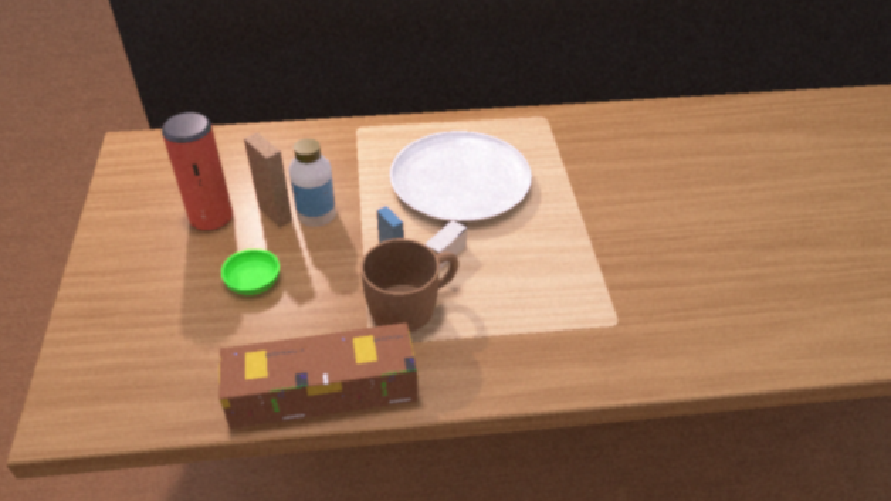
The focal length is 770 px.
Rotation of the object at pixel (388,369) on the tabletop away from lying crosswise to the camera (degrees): 11
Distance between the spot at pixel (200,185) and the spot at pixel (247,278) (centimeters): 11.8
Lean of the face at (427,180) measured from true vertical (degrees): 90
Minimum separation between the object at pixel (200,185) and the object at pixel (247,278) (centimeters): 6.3
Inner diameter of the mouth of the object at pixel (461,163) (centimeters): 17.2
